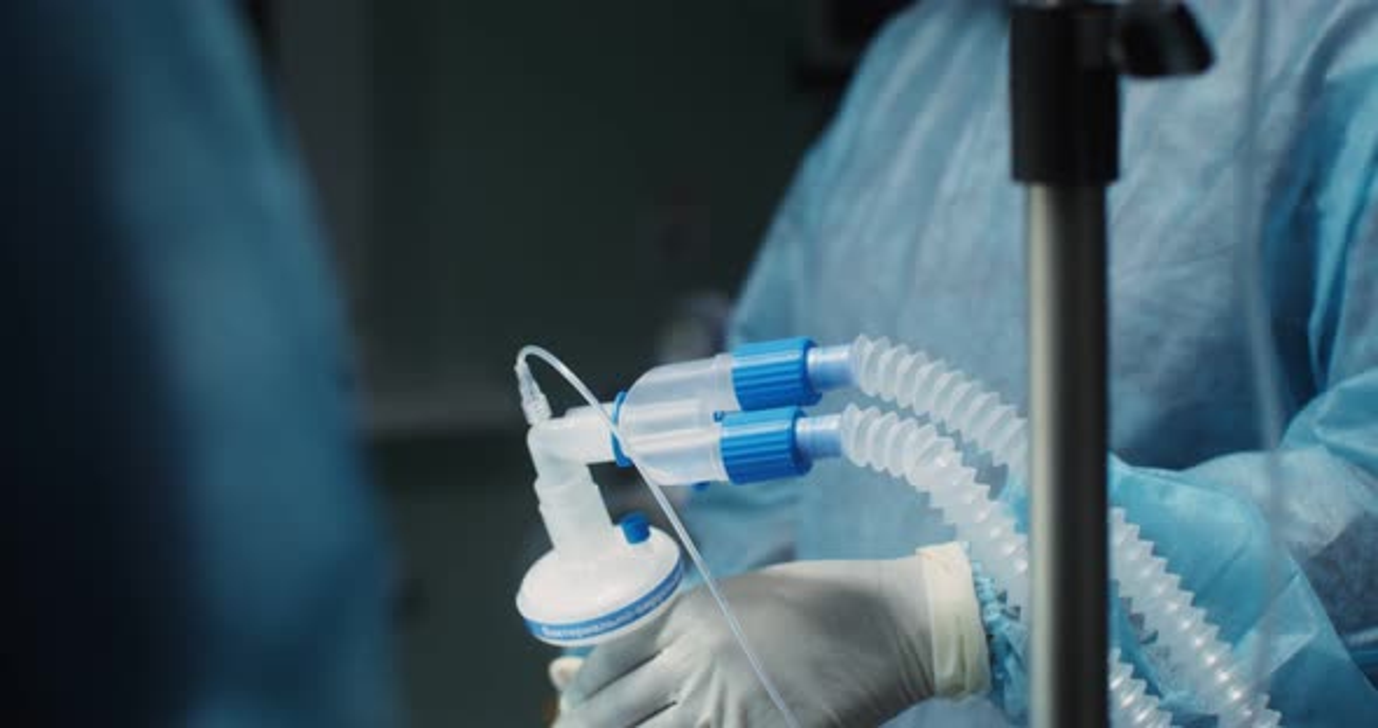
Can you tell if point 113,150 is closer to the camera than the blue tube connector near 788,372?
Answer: Yes.
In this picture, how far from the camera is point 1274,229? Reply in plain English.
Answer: Point 1274,229 lies at roughly 103.2 centimetres from the camera.
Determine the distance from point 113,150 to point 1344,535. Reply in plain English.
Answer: The direct distance between point 113,150 and point 1344,535 works out to 53.7 centimetres.
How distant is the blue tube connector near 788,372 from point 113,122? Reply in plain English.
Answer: distance from point 113,122 to the blue tube connector near 788,372 is roughly 28.4 centimetres
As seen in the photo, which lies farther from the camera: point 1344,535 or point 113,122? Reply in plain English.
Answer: Of point 1344,535 and point 113,122, the camera is farther from point 1344,535.
